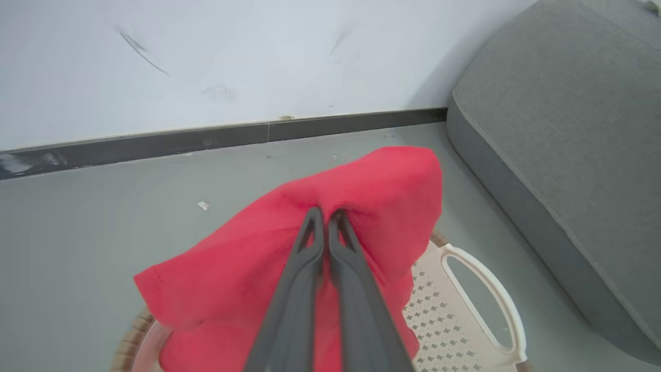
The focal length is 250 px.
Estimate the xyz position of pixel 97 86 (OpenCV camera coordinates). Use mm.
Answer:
(-272, -111, 289)

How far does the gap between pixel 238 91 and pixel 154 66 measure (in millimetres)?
106

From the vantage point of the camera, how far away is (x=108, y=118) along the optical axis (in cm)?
32.6

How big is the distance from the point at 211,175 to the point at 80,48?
0.21m

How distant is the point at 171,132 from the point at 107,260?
19.0 centimetres

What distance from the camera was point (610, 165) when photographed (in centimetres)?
30.4

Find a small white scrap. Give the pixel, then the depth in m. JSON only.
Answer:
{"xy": [203, 205], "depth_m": 0.374}

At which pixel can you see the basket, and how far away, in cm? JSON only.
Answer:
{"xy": [465, 310], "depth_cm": 23.9}

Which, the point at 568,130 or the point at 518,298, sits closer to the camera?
the point at 568,130

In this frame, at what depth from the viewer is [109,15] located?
9.48 inches

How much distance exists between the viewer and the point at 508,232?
0.48 meters

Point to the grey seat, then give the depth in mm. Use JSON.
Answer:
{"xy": [568, 144], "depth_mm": 339}

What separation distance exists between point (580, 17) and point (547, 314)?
44.4cm

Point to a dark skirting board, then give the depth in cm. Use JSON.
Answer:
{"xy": [207, 136], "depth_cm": 41.1}

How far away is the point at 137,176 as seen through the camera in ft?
1.23

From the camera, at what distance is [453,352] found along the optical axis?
0.25 m

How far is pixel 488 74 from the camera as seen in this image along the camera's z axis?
0.42 meters

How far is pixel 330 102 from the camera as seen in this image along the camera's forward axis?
0.46 m

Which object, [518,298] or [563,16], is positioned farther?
[518,298]

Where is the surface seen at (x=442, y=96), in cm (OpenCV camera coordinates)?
(25.4, -18.8, 57.0)

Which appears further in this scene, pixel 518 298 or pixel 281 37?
pixel 518 298
